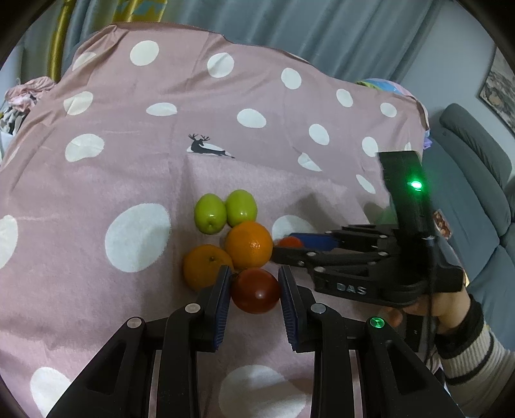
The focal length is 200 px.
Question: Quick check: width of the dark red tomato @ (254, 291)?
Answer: 27mm

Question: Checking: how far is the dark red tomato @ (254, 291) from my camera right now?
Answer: 103mm

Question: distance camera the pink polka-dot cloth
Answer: 315mm

